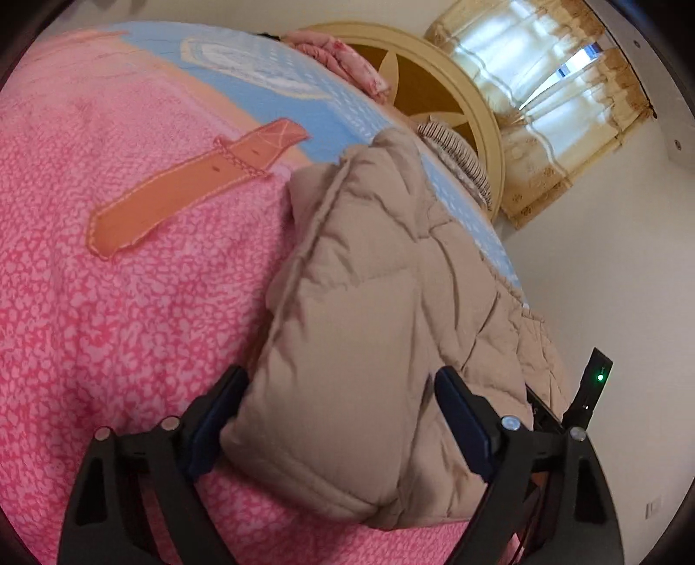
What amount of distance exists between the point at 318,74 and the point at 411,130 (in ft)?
2.17

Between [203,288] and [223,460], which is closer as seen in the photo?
[223,460]

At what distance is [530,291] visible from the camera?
170.2cm

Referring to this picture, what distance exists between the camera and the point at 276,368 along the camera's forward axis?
0.08 metres

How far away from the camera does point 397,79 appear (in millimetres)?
1171

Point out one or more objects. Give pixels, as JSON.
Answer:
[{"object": "fuzzy pink blanket", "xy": [107, 305]}]

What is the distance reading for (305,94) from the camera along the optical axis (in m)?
0.40

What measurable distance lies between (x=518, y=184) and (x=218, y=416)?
1994 mm

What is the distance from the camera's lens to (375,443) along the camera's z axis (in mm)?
85

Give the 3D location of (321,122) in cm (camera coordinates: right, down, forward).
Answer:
(-2.8, -27.2, 34.8)

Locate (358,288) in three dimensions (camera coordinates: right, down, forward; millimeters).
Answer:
(7, -4, 105)

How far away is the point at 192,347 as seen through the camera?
3.88 inches

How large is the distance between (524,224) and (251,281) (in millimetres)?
2033

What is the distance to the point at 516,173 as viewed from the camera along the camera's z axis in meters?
1.36

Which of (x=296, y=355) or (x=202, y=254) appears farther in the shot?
(x=202, y=254)

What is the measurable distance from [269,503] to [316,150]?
322 millimetres

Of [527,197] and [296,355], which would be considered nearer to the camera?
[296,355]

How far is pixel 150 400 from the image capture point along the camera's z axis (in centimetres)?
7.6
